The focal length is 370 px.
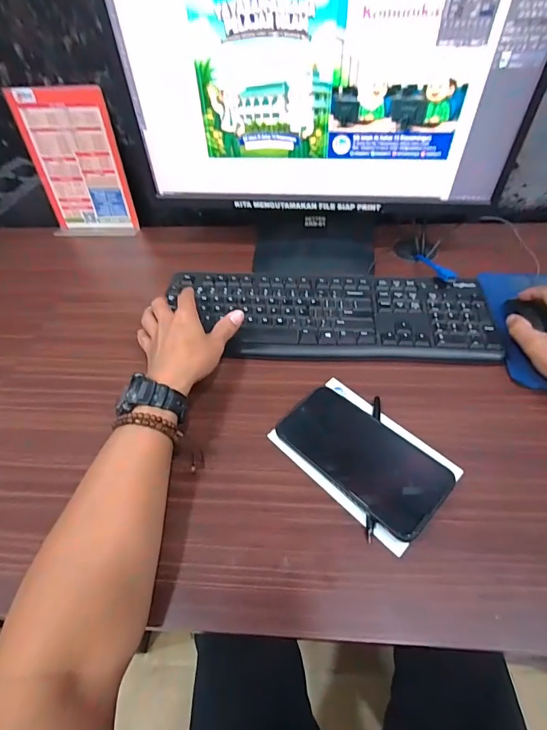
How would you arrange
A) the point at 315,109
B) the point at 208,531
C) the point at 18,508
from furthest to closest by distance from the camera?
1. the point at 315,109
2. the point at 18,508
3. the point at 208,531

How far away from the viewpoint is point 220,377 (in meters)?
0.448

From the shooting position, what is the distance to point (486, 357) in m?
0.437

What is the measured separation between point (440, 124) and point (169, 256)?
0.492 m

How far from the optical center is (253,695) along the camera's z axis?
437 millimetres

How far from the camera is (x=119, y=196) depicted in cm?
65.0

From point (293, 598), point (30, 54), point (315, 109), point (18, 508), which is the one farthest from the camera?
point (30, 54)

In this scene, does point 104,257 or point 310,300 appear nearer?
point 310,300

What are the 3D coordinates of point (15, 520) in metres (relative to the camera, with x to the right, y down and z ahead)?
(-0.279, 0.168, 0.398)

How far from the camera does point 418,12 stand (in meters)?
0.381

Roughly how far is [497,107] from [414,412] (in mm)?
371

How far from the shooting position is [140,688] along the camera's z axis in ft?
2.694

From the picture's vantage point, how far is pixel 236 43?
41.8cm

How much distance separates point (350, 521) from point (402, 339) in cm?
22.6

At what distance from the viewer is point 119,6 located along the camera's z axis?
0.406 metres

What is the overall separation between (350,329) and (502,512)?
0.247 metres

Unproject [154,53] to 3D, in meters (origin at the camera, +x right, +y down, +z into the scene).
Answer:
(-0.140, -0.366, 0.433)

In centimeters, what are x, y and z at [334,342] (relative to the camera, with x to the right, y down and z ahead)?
(7.5, -2.8, 45.4)

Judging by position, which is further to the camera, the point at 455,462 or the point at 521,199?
the point at 521,199

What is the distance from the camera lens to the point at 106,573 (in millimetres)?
262

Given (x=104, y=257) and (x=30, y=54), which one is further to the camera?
(x=104, y=257)

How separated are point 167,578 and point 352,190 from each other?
530 mm

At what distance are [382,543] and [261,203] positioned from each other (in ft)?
1.551
